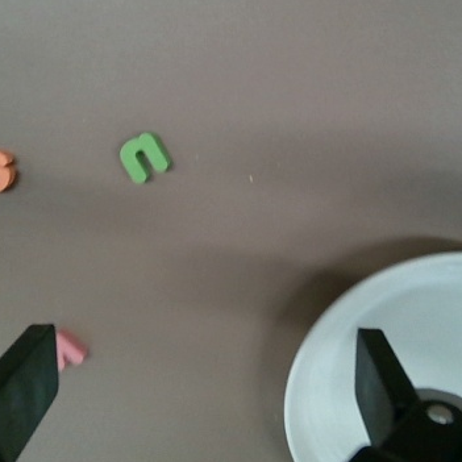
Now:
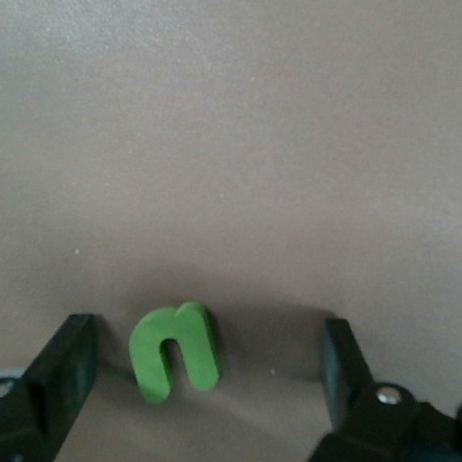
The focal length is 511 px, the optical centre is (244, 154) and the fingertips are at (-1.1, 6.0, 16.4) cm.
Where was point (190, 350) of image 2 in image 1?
[150, 154]
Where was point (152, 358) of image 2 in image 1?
[133, 161]
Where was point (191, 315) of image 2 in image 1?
[148, 138]
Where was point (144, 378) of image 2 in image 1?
[131, 171]
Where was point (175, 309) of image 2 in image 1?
[139, 136]
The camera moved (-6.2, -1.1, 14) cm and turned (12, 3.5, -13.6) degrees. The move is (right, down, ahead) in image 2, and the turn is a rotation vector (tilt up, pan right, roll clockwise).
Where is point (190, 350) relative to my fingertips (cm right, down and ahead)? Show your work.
Same point in image 1: (150, 154)
Lens distortion: small
Without the rotation = (150, 154) rotated by (-12, -3.5, 13.6) degrees = (105, 235)
Shift in y = 235 - 350 = -115 px
Pixels from centre = 235 - 154 = 81 px
Depth = (focal length * move down - pixels from centre * move ahead) / shift = (511 * (-1.1) - 81 * 14) / (-115) = (-562.1 - 1134) / (-115) = -1696.1 / (-115) = 14.7 cm
Right of the camera = (x - centre x) * depth / focal length = (190 - 244) * 14.7 / 511 = -1.6 cm
Down from the camera = (y - centre y) * depth / focal length = (350 - 154) * 14.7 / 511 = 5.6 cm
From the fingertips = (right, down, depth) - fingertips = (-1.6, 5.6, 14.7) - (-1.1, 6.0, 16.4) = (-0.5, -0.4, -1.7) cm
Between the fingers? yes
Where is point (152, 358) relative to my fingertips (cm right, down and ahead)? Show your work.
Same point in image 1: (133, 161)
Lens distortion: small
Without the rotation = (133, 161) rotated by (-12, -3.5, 13.6) degrees = (86, 238)
Shift in y = 238 - 358 = -120 px
Pixels from centre = 238 - 154 = 84 px
Depth = (focal length * move down - pixels from centre * move ahead) / shift = (511 * (-1.1) - 84 * 14) / (-120) = (-562.1 - 1176) / (-120) = -1738.1 / (-120) = 14.5 cm
Right of the camera = (x - centre x) * depth / focal length = (152 - 244) * 14.5 / 511 = -2.6 cm
Down from the camera = (y - centre y) * depth / focal length = (358 - 154) * 14.5 / 511 = 5.8 cm
From the fingertips = (right, down, depth) - fingertips = (-2.6, 5.8, 14.5) - (-1.1, 6.0, 16.4) = (-1.5, -0.2, -1.9) cm
Between the fingers? yes
